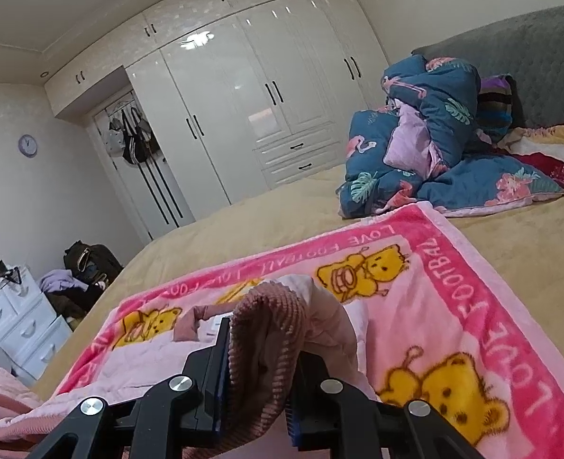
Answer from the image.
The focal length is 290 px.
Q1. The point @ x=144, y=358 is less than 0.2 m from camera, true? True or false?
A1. false

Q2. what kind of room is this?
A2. a bedroom

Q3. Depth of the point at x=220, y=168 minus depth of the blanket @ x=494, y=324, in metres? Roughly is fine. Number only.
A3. 2.4

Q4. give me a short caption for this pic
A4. Gripper handling fabric on a bed

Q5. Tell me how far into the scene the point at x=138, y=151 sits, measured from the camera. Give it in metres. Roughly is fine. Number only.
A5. 3.1

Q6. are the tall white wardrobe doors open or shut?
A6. The tall wardrobe doors are shut.

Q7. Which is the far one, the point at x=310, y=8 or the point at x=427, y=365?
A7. point at x=310, y=8

